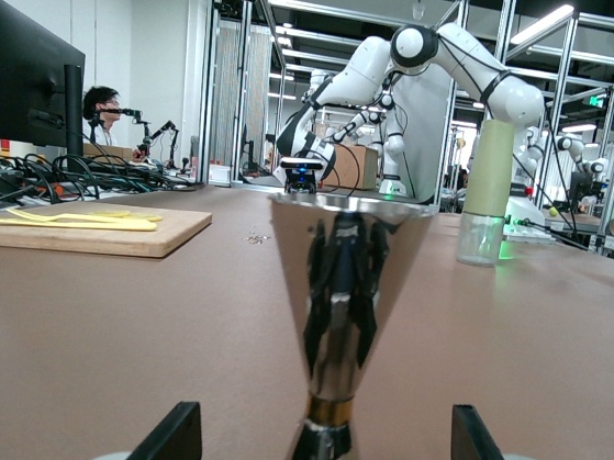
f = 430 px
From the viewpoint of the camera, is the jigger at (347, 250) to the right or left of the wooden cutting board at (145, 243)?
Right.
Imagine the robot picked up the wooden cutting board at (145, 243) and placed it at the jigger at (347, 250). Would it have moved the object closer to the camera or farther from the camera?
Closer.
